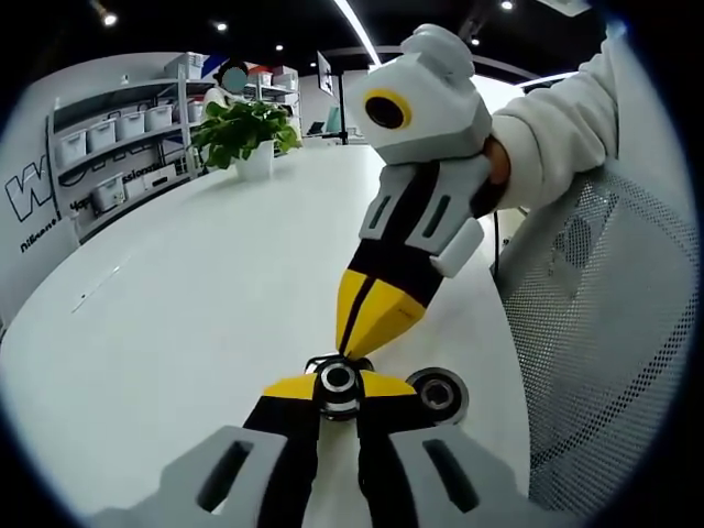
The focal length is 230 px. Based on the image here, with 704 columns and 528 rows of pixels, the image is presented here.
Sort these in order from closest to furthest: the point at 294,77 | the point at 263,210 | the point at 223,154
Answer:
the point at 263,210, the point at 223,154, the point at 294,77

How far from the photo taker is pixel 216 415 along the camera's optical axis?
11.4 cm

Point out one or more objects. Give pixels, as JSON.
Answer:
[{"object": "black rubber ring", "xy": [328, 362]}]

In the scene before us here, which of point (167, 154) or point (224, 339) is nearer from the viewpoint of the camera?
point (224, 339)

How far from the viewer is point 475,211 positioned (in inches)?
4.19

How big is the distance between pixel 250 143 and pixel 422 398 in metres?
0.751

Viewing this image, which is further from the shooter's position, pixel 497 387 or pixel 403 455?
pixel 497 387

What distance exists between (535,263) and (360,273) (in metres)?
0.201

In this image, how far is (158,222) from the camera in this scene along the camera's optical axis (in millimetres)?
454

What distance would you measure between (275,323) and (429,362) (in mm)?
126

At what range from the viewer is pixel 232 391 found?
13.2 centimetres

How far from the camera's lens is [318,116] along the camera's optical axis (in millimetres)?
4703

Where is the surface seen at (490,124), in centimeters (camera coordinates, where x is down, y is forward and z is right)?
(-8.8, 10.3, 8.8)

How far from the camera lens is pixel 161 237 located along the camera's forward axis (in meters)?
0.370

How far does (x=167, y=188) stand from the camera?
187.3cm

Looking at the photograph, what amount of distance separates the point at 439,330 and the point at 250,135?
726 millimetres

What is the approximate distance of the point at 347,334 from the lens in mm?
128

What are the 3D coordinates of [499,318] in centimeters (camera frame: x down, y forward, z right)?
(4.6, 17.6, 13.9)
